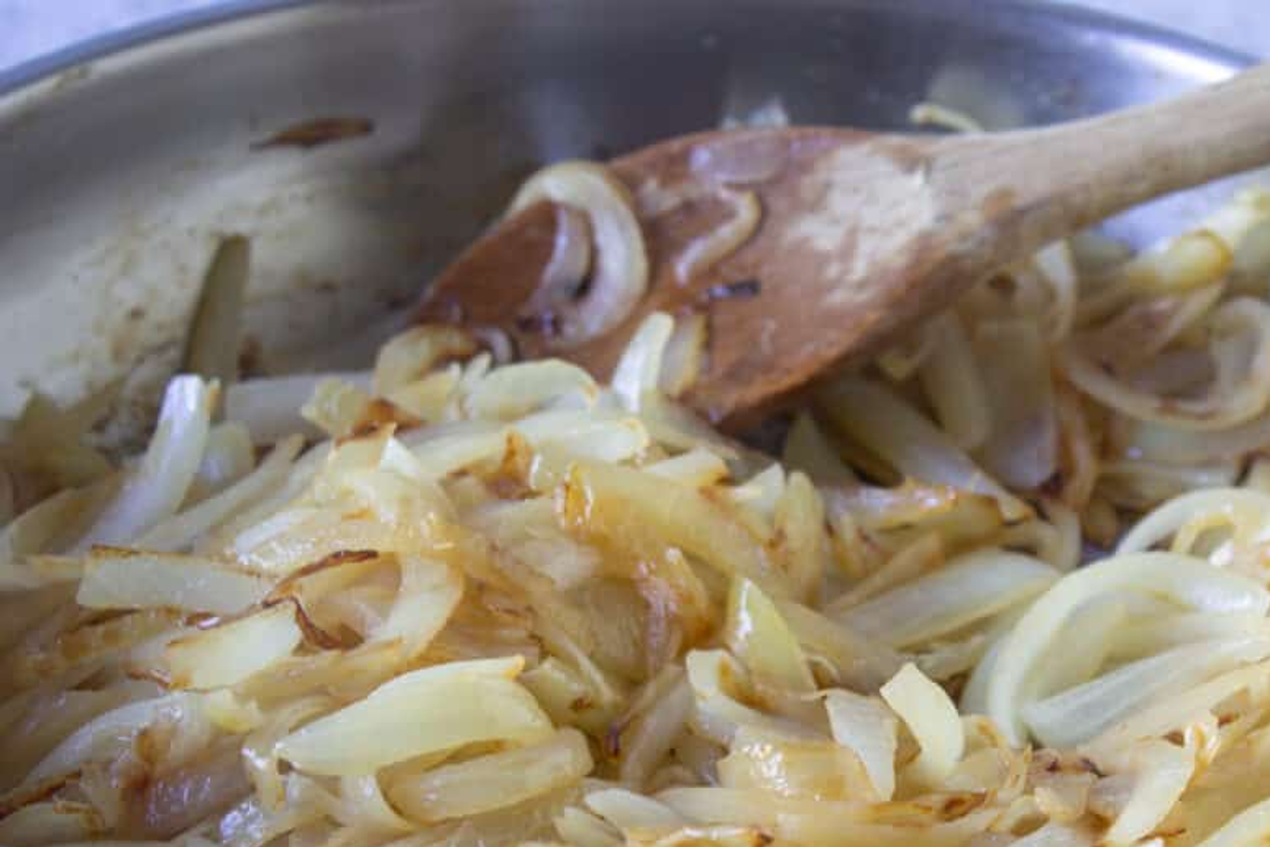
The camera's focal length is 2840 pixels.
| breadth of the sliced onion at <419, 718> | 1.3 cm |
| width of the browned residue in pan at <319, 132> in scene | 0.6 cm |
| proximity winner the browned residue in pan at <319, 132> vs the sliced onion at <419, 718> | the sliced onion |
| physical length of the browned residue in pan at <319, 132> | 2.6 cm |
| the sliced onion at <419, 718> tip-to-tip length | 4.2 cm |
